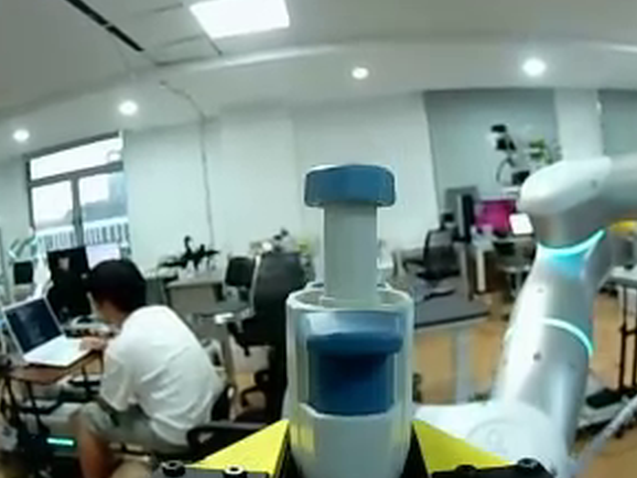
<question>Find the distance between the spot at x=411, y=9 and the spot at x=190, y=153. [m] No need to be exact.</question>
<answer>Approx. 3.19 m</answer>
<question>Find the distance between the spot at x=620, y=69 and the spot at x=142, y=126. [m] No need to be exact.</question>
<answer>Approx. 5.74 m</answer>
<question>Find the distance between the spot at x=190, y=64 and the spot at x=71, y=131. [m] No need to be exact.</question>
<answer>Approx. 2.16 m</answer>
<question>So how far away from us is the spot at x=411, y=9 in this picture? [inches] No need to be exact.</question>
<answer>Approx. 124 in</answer>
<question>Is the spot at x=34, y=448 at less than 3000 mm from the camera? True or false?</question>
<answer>True</answer>
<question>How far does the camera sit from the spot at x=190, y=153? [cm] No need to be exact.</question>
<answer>Approx. 536 cm</answer>
